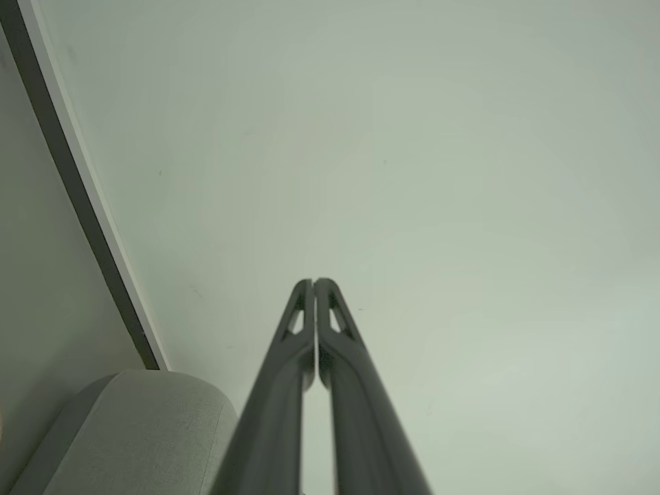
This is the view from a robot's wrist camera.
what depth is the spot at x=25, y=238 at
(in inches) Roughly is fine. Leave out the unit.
21
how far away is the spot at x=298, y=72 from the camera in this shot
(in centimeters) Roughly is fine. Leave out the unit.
54
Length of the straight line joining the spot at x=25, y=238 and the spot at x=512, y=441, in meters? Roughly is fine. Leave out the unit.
1.46
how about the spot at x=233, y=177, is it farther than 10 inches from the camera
Yes
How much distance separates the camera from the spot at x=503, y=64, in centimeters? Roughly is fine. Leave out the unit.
55
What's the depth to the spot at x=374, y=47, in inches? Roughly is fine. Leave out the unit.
21
